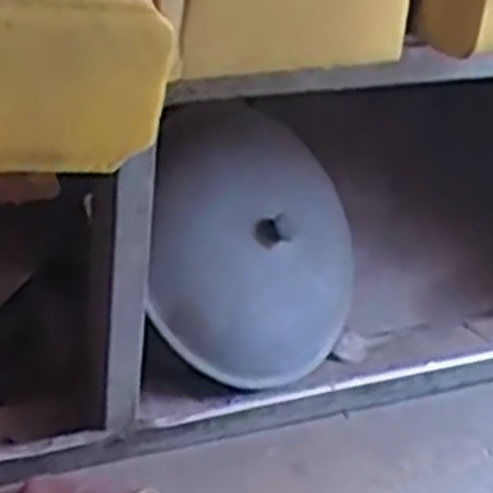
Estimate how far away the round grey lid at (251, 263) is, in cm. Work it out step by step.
Opposite edges: (241, 102), (241, 389)
True size ≈ 28.5 cm
Size in pixels = 389 − 102 = 287 px
Focal length ≈ 1020 px
Distance = focal length × true size ÷ size in pixels = 1020 × 28.5 ÷ 287 = 101.3 cm
